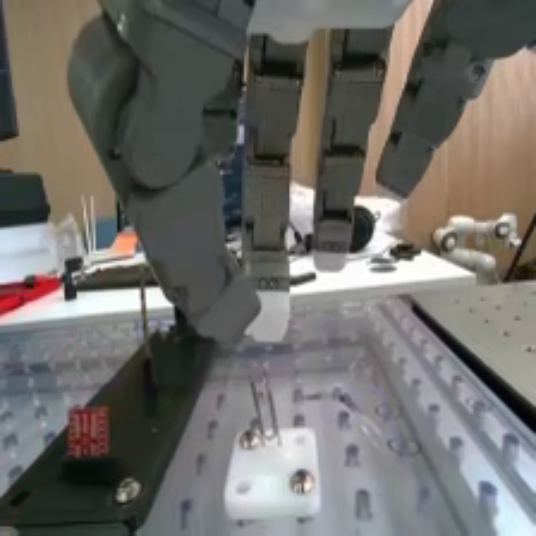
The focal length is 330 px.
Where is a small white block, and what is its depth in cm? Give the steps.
Location: (257, 484)
Endpoints: (229, 476), (317, 472)
Size in the image = √((317 - 229)² + (476 - 472)²) = 88 px
Physical size ≈ 3.9 cm
Depth = focal length · physical size / size in the image = 330 · 3.9 / 88 = 14.6 cm
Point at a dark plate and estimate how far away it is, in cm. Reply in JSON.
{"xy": [144, 412], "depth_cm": 19.3}
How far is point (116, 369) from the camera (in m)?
0.27
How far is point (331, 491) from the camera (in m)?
0.14
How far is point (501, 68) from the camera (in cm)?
236.1
